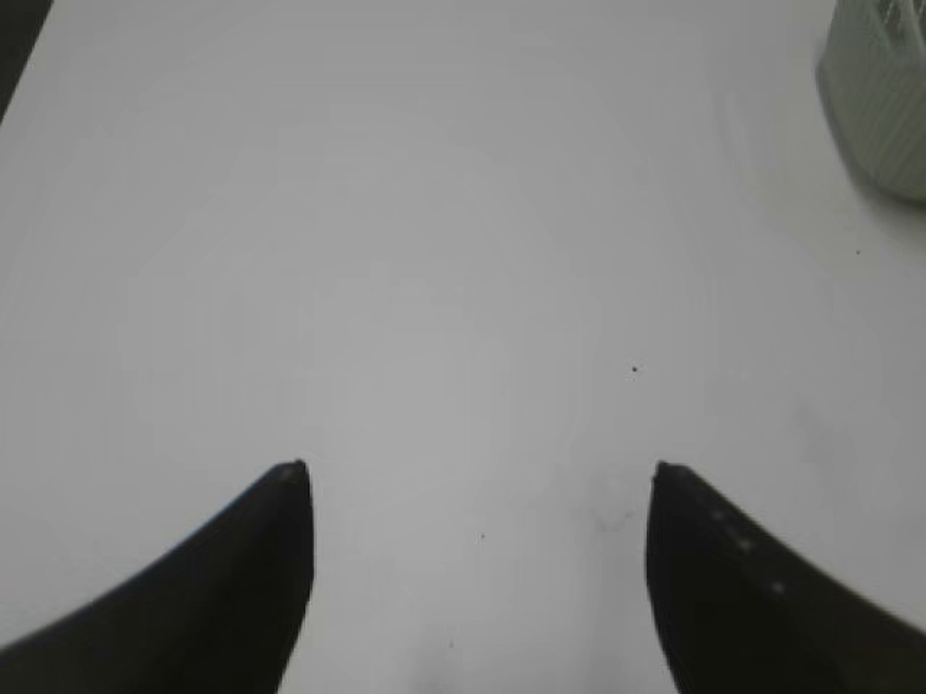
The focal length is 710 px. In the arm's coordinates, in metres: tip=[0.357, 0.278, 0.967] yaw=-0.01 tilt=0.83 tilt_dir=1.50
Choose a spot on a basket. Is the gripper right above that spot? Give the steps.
Basket: at (884, 103)
Where the gripper would land: (438, 621)
Gap right in the picture ≈ 0.220 m
Gap up in the picture ≈ 0.245 m
Picture right, in the arm's axes = (cos(yaw), sin(yaw)) = (cos(-0.01), sin(-0.01)) = (1.000, -0.010)
Picture up, in the arm's axes = (-sin(yaw), cos(yaw)) = (0.010, 1.000)
Move = gap right × picture right + gap up × picture up = 0.220 × (1.000, -0.010) + 0.245 × (0.010, 1.000) = (0.222, 0.243) m
New position = tip + move = (0.357, 0.278) + (0.222, 0.243) = (0.579, 0.521) m
Length of the move = √(0.222² + 0.243²) = 0.329 m
Lined up (within 0.02 m)? 0.329 ≥ 0.02, so no
